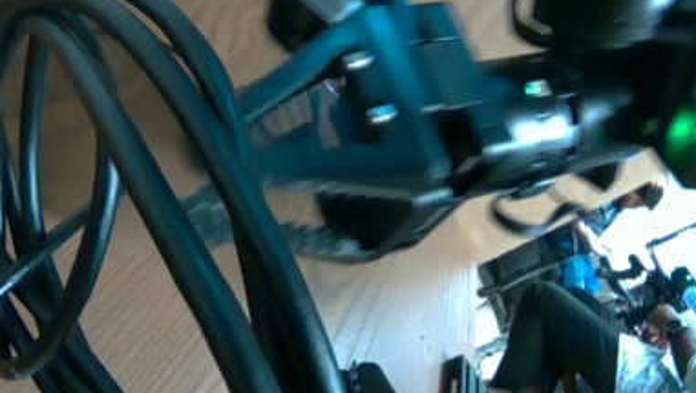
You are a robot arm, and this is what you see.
Checking: how far is the spot at (x=50, y=176) from my camera right now?
A: 474 mm
B: 1135 mm
C: 733 mm
D: 306 mm
=> D
camera-to-spot at (x=170, y=384) minus camera-to-spot at (x=419, y=132)?
A: 120 mm
B: 236 mm
=> A
What's the range from the camera to the spot at (x=583, y=342)?
A: 1290 mm
B: 2893 mm
C: 1932 mm
D: 861 mm
=> C
Which of the spot at (x=665, y=70) or the spot at (x=570, y=267) is the shorter distance from the camera?
A: the spot at (x=665, y=70)
B: the spot at (x=570, y=267)
=> A
What's the range from the camera to the spot at (x=329, y=291)?
A: 158 mm
B: 503 mm
C: 282 mm
=> B
